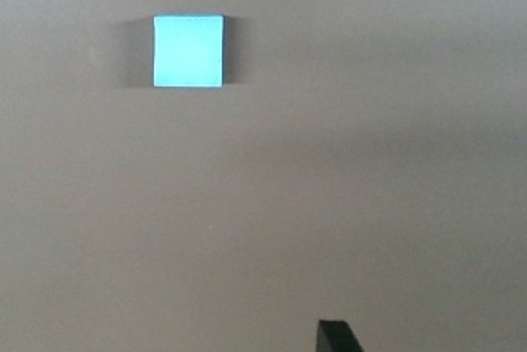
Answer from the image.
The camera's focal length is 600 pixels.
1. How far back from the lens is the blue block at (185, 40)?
About 54.0 centimetres.
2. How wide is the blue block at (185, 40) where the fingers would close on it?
The blue block at (185, 40): about 6.1 centimetres.
